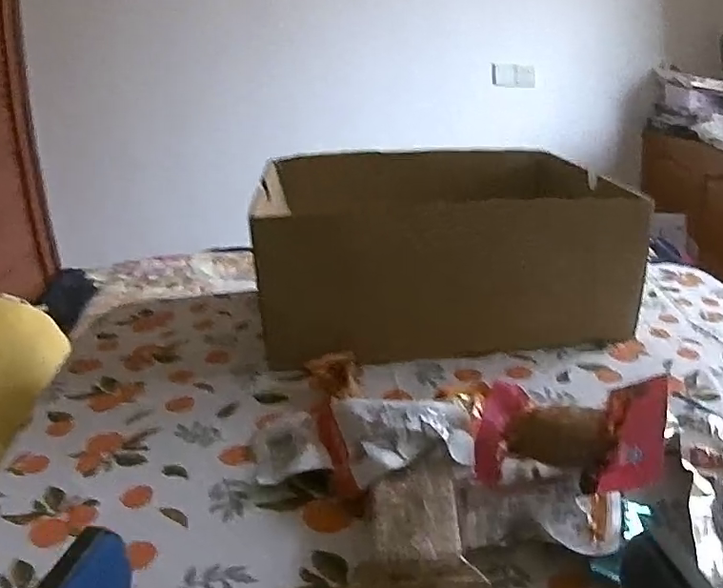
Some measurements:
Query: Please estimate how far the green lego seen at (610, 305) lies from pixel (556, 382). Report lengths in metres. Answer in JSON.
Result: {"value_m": null}
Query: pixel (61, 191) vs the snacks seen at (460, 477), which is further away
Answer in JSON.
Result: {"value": "pixel (61, 191)"}
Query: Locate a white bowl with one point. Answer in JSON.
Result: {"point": null}
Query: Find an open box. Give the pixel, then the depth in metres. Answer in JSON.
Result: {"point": [450, 276], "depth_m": 0.417}
